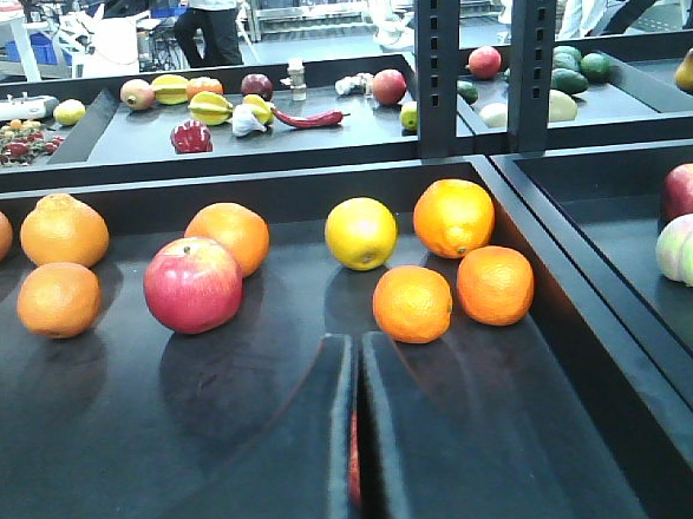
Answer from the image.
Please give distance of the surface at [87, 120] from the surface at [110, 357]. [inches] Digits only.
34.3

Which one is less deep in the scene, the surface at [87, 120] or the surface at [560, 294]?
surface at [560, 294]

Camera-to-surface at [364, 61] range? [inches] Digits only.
60.2

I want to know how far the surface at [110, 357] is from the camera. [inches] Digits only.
23.1

